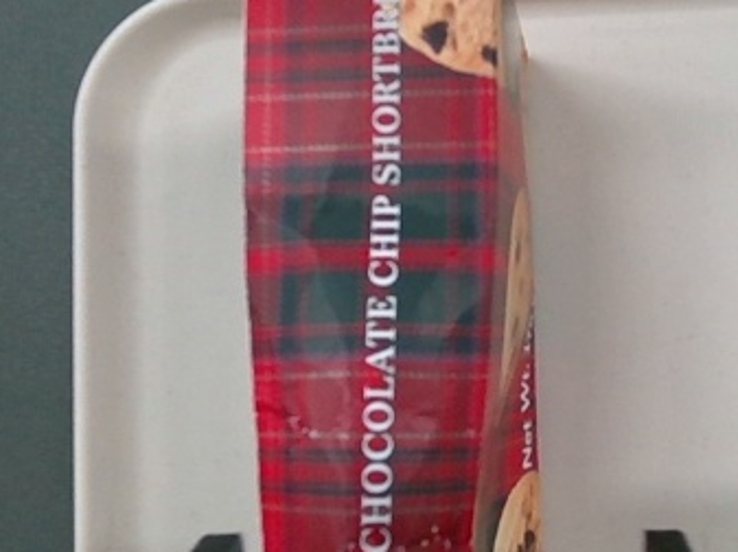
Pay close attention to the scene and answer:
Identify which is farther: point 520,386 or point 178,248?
point 178,248

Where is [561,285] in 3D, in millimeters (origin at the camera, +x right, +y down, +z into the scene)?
(47, 2, 204)

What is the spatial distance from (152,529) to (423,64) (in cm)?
14.1

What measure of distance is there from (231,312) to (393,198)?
100mm

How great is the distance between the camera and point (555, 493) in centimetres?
20.0

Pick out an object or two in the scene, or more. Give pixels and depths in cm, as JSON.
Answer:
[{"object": "red cookie box", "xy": [382, 375], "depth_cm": 12.8}]

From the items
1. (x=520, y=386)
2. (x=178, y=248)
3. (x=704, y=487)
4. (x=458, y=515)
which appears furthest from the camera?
(x=178, y=248)

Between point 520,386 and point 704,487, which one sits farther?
point 704,487

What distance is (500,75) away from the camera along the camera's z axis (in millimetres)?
134

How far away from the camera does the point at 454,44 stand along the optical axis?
0.429 ft

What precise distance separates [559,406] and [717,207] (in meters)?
0.063

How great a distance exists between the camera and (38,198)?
0.768ft

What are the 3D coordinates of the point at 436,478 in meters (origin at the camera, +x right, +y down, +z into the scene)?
(0.010, 0.030, 0.125)

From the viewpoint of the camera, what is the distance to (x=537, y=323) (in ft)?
0.669

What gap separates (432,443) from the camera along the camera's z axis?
126mm

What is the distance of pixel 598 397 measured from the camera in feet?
0.657

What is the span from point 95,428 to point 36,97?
8.8 centimetres

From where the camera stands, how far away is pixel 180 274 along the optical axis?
8.80 inches
